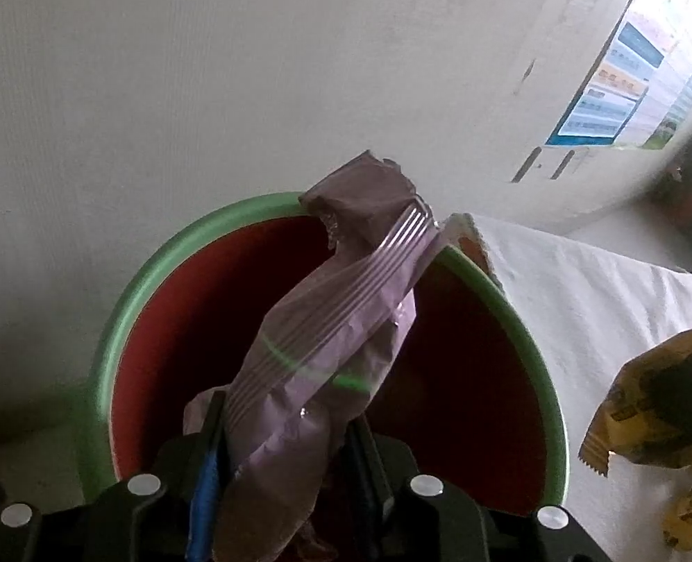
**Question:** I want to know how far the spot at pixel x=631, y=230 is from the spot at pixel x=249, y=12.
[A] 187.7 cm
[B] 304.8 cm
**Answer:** A

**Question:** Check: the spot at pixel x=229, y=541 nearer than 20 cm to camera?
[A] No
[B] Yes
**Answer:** B

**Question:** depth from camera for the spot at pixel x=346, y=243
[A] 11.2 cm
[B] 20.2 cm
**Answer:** A

